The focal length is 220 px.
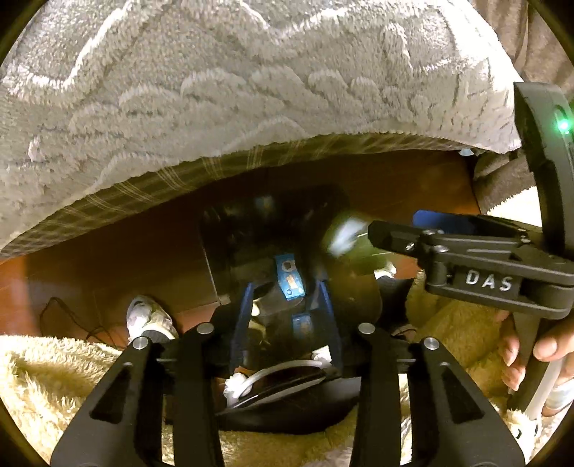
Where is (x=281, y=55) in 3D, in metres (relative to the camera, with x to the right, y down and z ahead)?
(-0.003, -0.088, 0.085)

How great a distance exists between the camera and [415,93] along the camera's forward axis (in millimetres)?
148

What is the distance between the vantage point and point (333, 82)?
11.3cm

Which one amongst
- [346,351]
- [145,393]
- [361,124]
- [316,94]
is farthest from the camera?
[361,124]

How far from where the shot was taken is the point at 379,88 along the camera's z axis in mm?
129

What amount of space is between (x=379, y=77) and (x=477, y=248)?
0.126 m

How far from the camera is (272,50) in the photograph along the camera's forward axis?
80mm

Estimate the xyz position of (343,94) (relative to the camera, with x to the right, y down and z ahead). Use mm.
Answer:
(38, -94, 127)

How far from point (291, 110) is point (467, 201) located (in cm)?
112.5

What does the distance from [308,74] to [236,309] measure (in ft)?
0.424

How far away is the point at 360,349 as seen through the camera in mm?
67

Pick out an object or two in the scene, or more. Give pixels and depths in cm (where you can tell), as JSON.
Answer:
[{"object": "bottle", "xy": [344, 234]}, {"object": "thin cable", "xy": [72, 316]}, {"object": "grey fluffy blanket", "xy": [251, 90], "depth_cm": 10.4}]

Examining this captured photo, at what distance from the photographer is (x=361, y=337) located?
2.75 inches

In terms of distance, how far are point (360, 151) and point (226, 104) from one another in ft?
0.632

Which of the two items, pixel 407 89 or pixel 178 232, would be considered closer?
pixel 407 89

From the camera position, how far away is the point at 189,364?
2.10 inches

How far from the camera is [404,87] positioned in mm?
137

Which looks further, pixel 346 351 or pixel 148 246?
pixel 148 246
